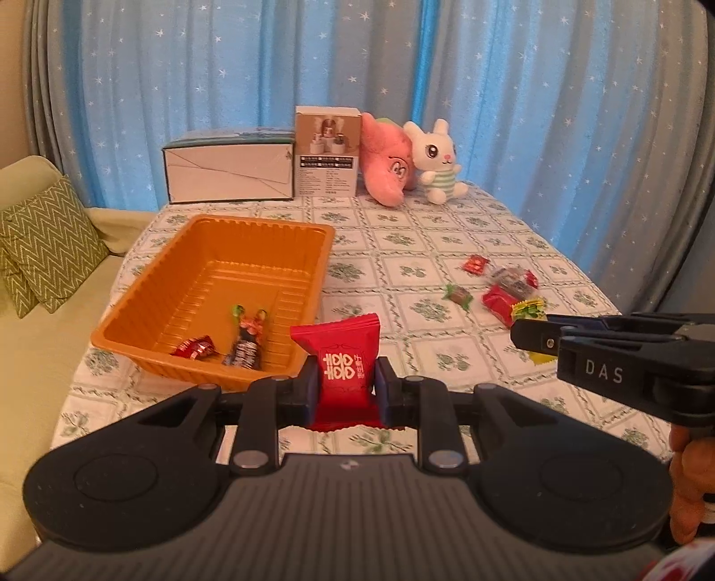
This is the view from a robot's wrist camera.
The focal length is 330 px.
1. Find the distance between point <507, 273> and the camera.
475 mm.
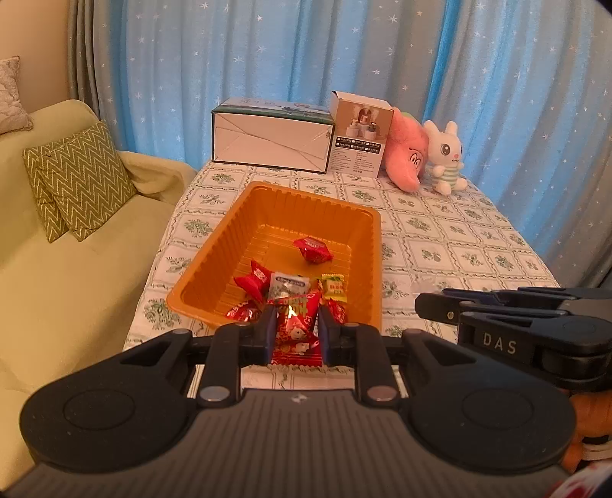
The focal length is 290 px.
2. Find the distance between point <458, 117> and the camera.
735 mm.
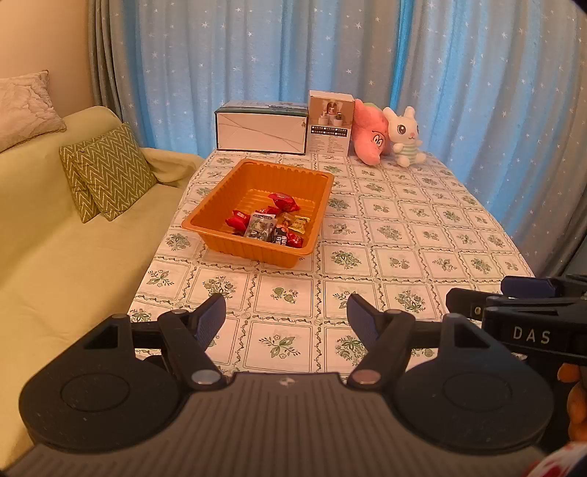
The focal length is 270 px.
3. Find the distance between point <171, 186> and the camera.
1270 mm.
